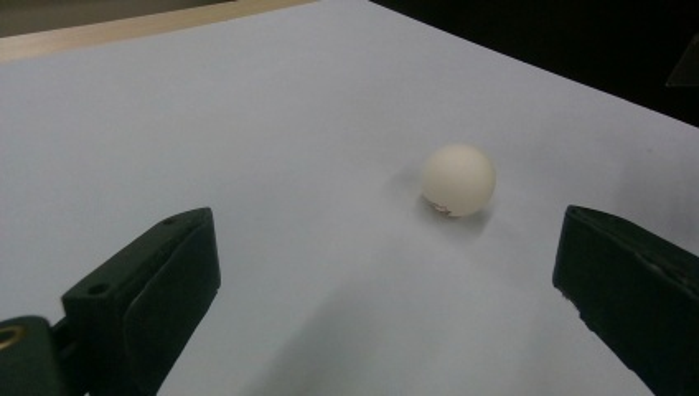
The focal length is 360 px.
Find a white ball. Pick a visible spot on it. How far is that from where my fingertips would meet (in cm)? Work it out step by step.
Where the fingertips would meet: at (380, 222), depth ≈ 11.4 cm
White ball: at (457, 170), depth ≈ 18.2 cm
Forward = object depth - fingertip depth = 18.2 - 11.4 = 6.8 cm
Right of the fingertips ≈ 4.5 cm
Down from the fingertips ≈ -2.1 cm
Total distance = √(forward² + right² + down²) = √(6.8² + 4.5² + (-2.1)²) = 8.4 cm
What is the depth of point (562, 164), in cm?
26.0
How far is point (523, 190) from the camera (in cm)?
23.3
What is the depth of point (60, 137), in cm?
21.1
